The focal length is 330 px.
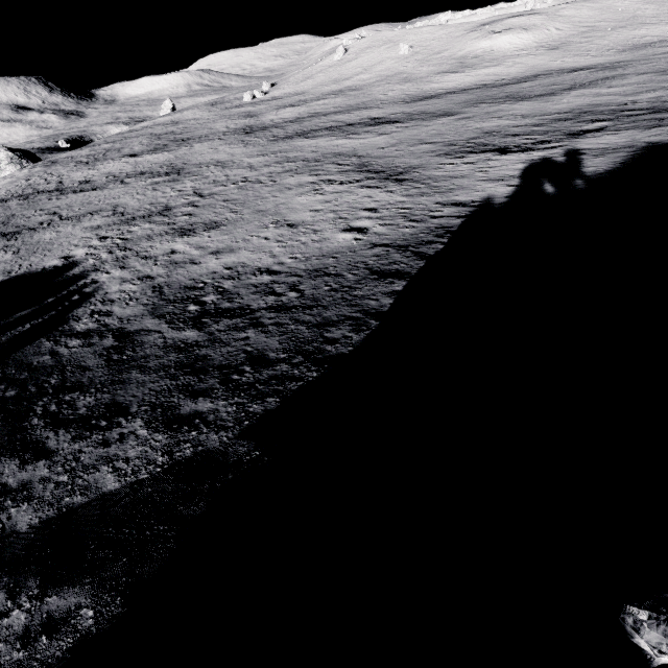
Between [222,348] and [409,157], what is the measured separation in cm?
2531

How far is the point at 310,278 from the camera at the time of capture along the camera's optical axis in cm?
1477

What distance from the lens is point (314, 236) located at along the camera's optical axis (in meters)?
18.7

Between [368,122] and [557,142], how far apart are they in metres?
26.9

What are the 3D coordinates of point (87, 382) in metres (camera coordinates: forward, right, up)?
(11.30, -8.35, -1.64)

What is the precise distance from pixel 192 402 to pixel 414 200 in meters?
17.4

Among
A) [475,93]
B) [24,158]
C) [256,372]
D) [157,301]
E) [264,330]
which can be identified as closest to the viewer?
[256,372]

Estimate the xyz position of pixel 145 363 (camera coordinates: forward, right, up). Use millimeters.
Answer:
(11594, -6540, -1033)

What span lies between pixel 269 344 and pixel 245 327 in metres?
2.01

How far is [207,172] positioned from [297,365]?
35110 millimetres

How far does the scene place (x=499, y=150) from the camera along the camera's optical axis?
25797 millimetres

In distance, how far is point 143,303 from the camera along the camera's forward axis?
52.0 ft

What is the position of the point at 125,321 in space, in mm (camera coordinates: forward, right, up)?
(14648, -9132, 526)

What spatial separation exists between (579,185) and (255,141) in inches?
1699

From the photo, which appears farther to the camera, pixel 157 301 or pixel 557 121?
pixel 557 121

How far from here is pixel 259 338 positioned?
11367mm

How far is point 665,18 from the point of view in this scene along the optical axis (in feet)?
219

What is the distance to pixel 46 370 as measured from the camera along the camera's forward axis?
491 inches

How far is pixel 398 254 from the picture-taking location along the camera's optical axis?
14930mm

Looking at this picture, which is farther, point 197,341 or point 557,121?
point 557,121

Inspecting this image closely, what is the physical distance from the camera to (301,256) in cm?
1702

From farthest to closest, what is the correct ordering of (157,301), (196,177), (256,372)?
1. (196,177)
2. (157,301)
3. (256,372)

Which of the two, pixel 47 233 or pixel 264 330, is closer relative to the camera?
pixel 264 330
